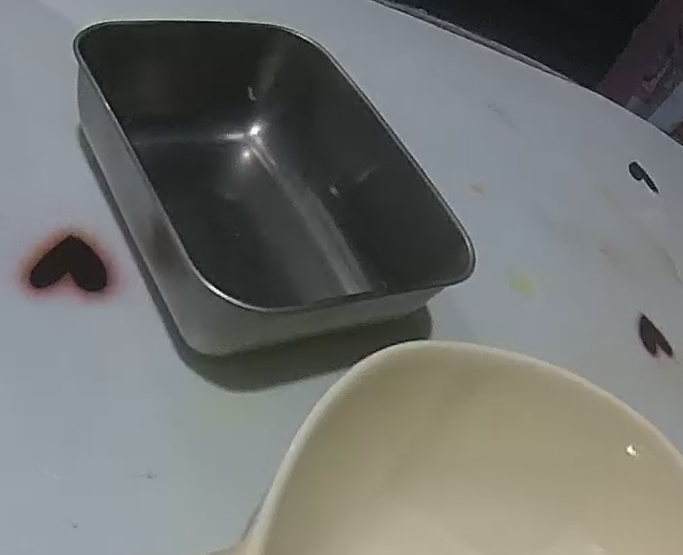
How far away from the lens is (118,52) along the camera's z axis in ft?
0.802

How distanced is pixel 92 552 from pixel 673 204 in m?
0.464

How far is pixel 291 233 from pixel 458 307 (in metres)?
0.074

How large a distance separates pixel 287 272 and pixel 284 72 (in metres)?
0.089

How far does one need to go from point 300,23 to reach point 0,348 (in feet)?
0.896

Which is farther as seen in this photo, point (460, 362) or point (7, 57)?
point (7, 57)

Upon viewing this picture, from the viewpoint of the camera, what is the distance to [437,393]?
18.0 centimetres

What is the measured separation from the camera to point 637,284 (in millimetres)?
382

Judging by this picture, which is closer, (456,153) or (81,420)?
(81,420)

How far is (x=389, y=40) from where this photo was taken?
16.80 inches

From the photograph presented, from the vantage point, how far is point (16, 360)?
0.192 m

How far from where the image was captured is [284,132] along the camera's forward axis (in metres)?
0.299

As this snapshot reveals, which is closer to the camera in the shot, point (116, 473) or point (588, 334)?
point (116, 473)

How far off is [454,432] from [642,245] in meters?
0.284

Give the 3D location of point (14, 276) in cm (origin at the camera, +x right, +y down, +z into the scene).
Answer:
(-10.2, -0.4, 21.0)

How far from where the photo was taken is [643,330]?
356 millimetres

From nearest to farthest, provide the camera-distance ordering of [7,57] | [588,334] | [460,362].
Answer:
[460,362] → [7,57] → [588,334]

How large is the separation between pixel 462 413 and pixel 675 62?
2504 mm

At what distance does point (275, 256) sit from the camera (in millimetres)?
263

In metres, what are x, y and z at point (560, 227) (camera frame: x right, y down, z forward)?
(0.118, -0.031, 0.376)

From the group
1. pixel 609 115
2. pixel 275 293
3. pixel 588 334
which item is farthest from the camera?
pixel 609 115

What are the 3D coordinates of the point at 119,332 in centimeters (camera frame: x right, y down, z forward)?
(-6.8, 1.6, 21.4)

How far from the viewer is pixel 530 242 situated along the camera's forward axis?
0.350 m
